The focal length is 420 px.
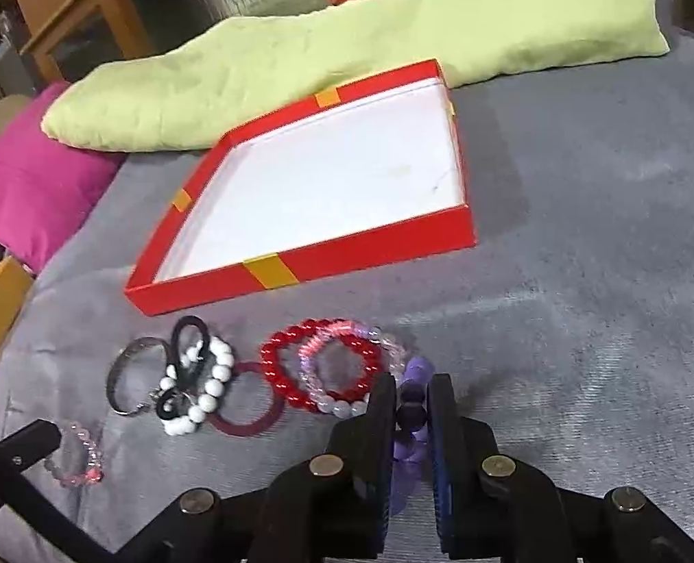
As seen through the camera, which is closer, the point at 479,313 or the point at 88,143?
the point at 479,313

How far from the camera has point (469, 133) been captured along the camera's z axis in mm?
328

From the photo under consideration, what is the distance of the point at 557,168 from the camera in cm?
25.8

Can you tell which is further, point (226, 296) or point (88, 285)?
point (88, 285)

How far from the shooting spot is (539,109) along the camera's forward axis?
0.321m

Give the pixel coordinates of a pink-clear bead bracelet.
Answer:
[77, 456]

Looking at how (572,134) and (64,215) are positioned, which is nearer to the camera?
(572,134)

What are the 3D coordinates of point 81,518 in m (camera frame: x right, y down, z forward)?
(-0.185, 0.156, 0.209)

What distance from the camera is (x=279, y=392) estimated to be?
0.207 meters

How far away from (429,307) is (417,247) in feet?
0.132

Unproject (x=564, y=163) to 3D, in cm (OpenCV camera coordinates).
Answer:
(15.1, -8.4, 26.0)

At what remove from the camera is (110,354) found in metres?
0.308

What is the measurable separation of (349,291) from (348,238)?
0.106 ft

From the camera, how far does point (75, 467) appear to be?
0.239 m

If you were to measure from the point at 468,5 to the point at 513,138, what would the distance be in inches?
9.11

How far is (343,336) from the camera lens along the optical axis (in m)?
0.218

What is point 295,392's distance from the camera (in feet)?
0.666

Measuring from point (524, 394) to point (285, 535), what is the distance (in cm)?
13.3
